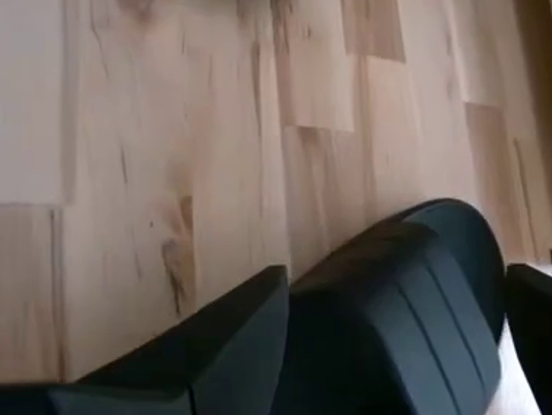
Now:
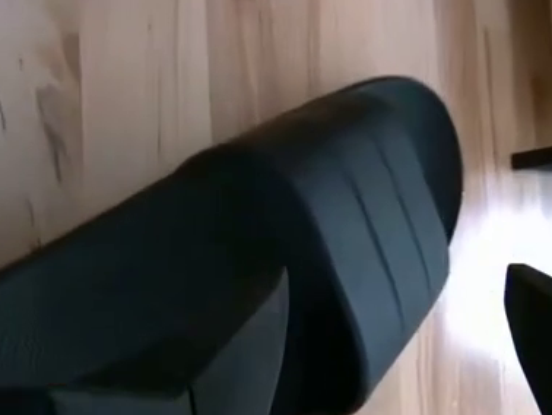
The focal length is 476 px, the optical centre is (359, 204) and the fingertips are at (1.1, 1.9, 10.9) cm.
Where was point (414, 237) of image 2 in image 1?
[467, 346]
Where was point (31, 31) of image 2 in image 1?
[158, 199]
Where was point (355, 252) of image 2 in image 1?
[419, 367]
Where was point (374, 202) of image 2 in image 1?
[431, 323]
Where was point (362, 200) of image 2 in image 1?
[422, 324]
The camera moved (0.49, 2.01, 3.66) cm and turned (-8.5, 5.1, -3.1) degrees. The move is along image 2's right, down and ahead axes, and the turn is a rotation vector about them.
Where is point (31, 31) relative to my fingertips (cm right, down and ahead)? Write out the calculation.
Same point in image 1: (158, 199)
Lens distortion: small
Corrected for the turn = (158, 199) rotated by (8.5, -5.1, 3.1) degrees = (105, 113)
Shift in y = 113 − 31 = 82 px
Pixels from centre = 113 − 204 = -91 px
Depth = (focal length × move down − pixels from centre × move ahead) / shift = (476 × 2.01 − (-91) × 3.66) / 82 = (956.76 − (-333.06)) / 82 = 1289.82 / 82 = 15.7 cm
Right of the camera ≈ -11.0 cm
Down from the camera ≈ -5.8 cm
Offset = (right, down, depth) − fingertips = (-11.0, -5.8, 15.7) − (1.1, 1.9, 10.9) = (-12.1, -7.7, 4.8) cm
Would closing now pinch that exact spot? no
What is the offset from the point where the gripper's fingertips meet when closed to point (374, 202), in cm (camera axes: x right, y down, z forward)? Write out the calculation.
Same point in image 1: (431, 323)
Lens distortion: small
Corrected for the turn = (431, 323) rotated by (8.5, -5.1, 3.1) degrees = (382, 252)
Shift in y = 252 − 202 = 50 px
Pixels from centre = 252 − 204 = 48 px
Depth = (focal length × move down − pixels from centre × move ahead) / shift = (476 × 2.01 − 48 × 3.66) / 50 = (956.76 − 175.68) / 50 = 781.08 / 50 = 15.6 cm
Right of the camera = (x − centre x) × depth / focal length = (374 − 359) × 15.6 / 476 = 0.5 cm
Down from the camera = (y − centre y) × depth / focal length = (202 − 204) × 15.6 / 476 = -0.1 cm
Offset = (right, down, depth) − fingertips = (0.5, -0.1, 15.6) − (1.1, 1.9, 10.9) = (-0.6, -2.0, 4.7) cm
Would closing now pinch that exact spot? no
